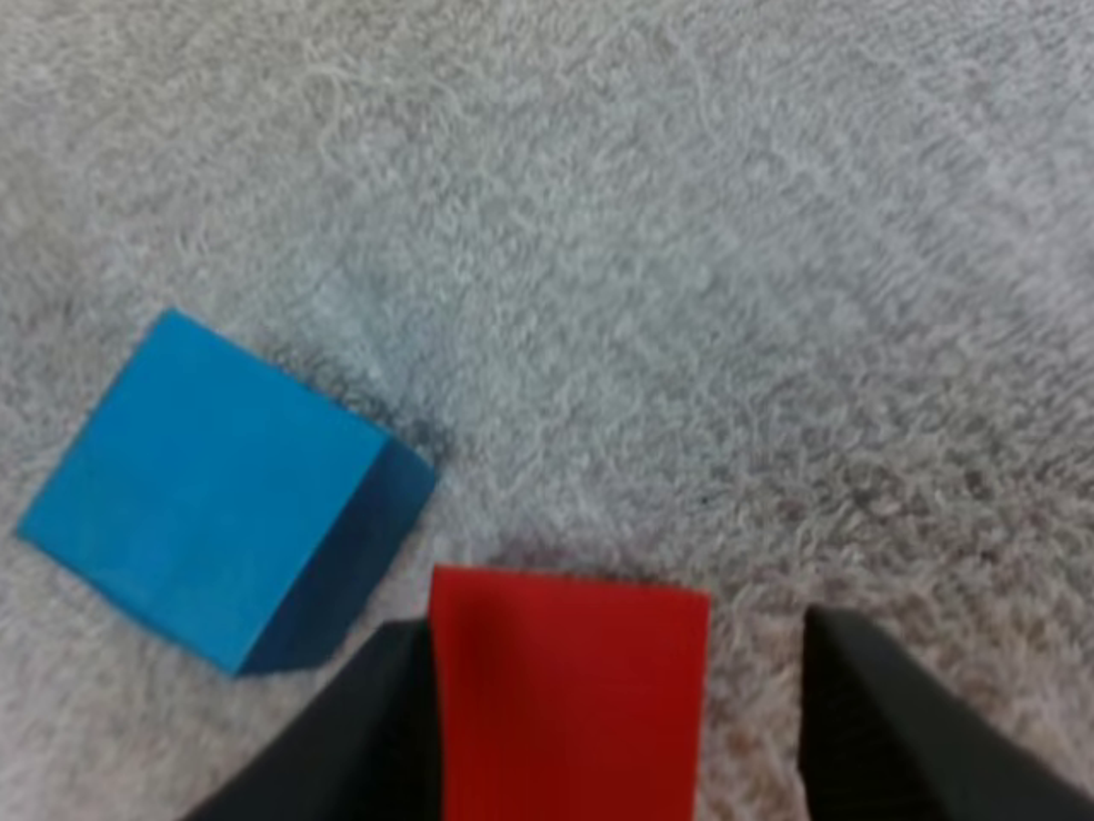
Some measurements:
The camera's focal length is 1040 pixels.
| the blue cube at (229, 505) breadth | 51 mm |
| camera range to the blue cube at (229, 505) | 142 mm |
